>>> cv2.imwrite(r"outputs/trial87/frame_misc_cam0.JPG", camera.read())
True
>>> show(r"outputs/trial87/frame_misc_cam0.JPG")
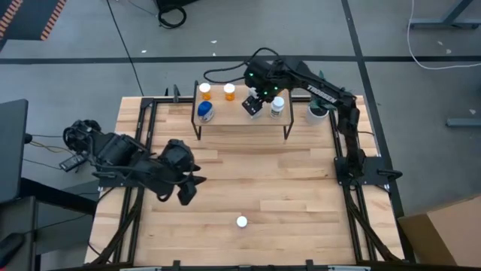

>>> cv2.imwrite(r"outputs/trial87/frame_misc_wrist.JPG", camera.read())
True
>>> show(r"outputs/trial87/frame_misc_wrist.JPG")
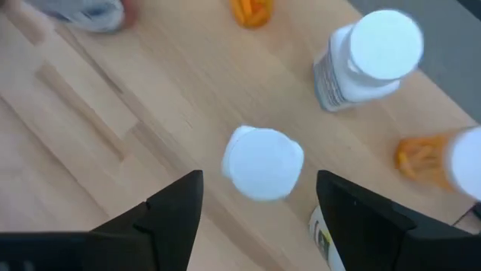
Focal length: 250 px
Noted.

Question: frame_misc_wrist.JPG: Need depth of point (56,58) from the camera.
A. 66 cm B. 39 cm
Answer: B

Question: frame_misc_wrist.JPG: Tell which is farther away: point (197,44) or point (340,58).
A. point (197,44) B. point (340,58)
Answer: A

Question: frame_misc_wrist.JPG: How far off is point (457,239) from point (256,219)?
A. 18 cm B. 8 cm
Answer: A

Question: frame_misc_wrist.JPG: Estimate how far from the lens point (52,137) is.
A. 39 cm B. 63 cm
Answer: A

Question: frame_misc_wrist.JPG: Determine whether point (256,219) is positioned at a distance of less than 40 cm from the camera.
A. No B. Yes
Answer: B

